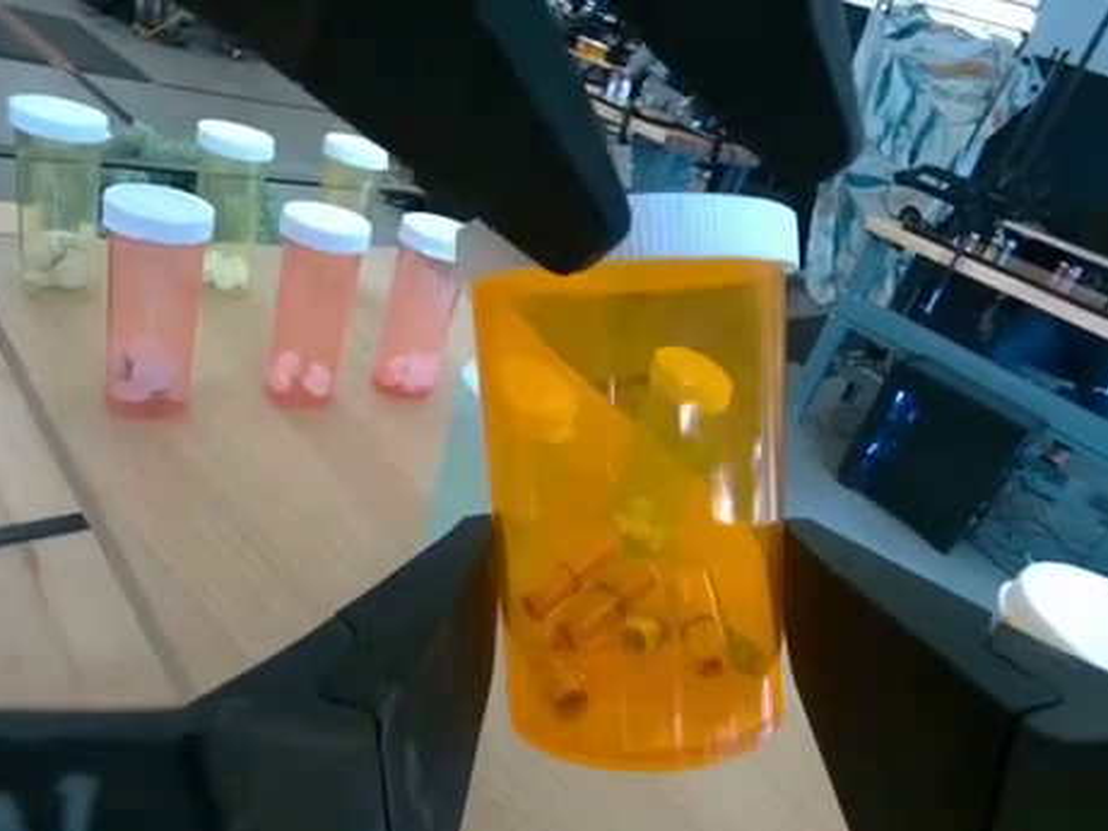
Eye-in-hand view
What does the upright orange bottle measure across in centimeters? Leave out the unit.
3.6

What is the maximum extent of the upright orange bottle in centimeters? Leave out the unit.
6.2

